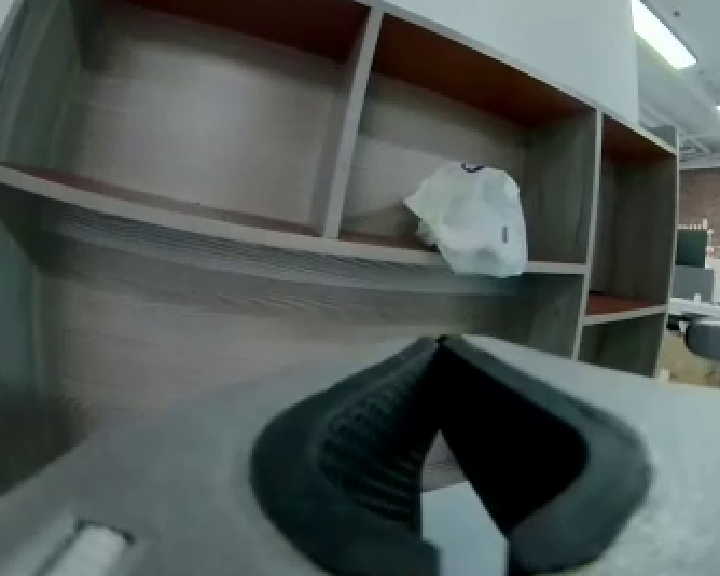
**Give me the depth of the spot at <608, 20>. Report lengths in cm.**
About 40.1 cm

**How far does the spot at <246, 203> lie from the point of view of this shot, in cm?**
About 35.7 cm

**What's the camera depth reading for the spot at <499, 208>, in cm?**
About 24.5 cm

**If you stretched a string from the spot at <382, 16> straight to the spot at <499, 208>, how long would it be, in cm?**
About 20.2 cm

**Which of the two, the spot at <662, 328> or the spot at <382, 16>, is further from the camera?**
The spot at <662, 328>

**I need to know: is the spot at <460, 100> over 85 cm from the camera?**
No

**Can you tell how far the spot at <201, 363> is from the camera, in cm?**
About 38.5 cm

